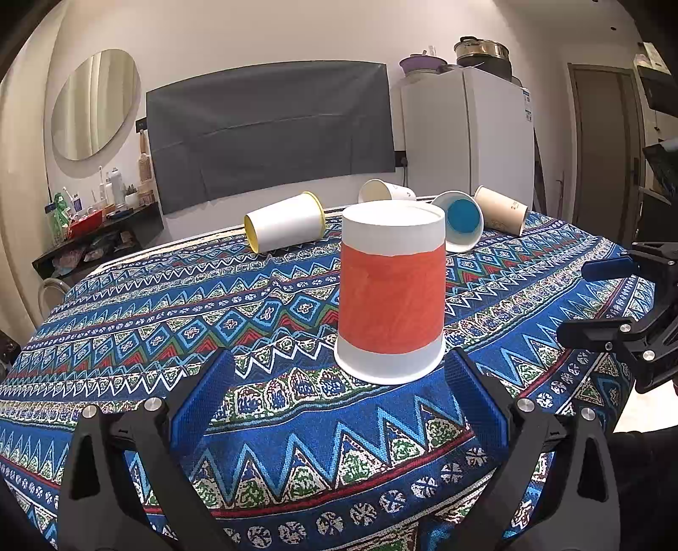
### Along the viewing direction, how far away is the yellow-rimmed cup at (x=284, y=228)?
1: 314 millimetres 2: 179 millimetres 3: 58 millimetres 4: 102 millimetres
1

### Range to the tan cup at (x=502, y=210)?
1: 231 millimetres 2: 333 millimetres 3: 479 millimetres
2

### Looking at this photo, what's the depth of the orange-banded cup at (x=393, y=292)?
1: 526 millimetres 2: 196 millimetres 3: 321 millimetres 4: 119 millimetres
4

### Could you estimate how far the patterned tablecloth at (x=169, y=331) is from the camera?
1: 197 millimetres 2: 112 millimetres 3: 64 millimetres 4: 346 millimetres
1

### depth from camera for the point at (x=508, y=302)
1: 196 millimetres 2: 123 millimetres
1

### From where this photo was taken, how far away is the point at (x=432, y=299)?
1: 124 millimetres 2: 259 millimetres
1

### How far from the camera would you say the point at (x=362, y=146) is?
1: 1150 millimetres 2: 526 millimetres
1

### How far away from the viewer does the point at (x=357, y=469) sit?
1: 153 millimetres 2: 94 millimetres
2

